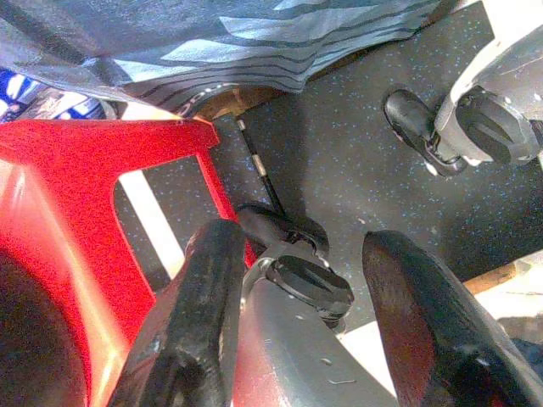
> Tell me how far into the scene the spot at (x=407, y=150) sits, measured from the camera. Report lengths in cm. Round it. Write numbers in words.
sixty-five centimetres
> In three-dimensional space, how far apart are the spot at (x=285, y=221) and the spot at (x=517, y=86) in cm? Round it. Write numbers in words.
forty-six centimetres
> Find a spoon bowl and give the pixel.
no spoon bowl in view
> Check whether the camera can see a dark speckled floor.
yes
